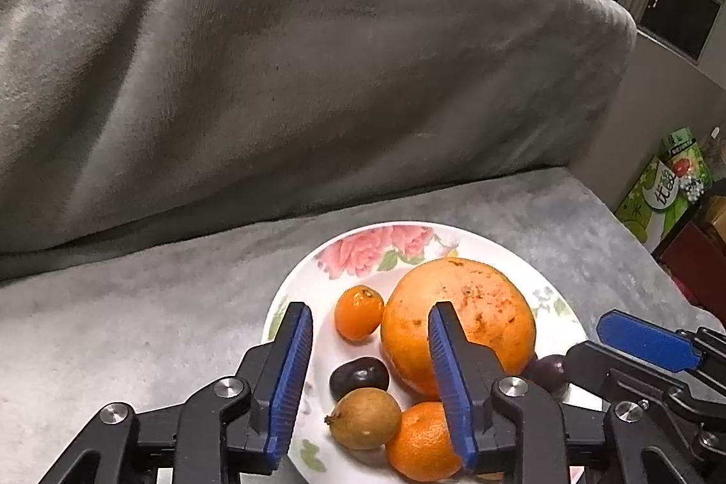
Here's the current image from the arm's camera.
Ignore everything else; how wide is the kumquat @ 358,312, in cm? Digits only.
2.9

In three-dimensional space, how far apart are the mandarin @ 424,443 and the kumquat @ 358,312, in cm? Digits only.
7.0

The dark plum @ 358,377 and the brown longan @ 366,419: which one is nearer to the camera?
brown longan

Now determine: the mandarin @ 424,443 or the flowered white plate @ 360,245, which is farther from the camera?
flowered white plate

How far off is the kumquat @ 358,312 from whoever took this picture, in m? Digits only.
0.184

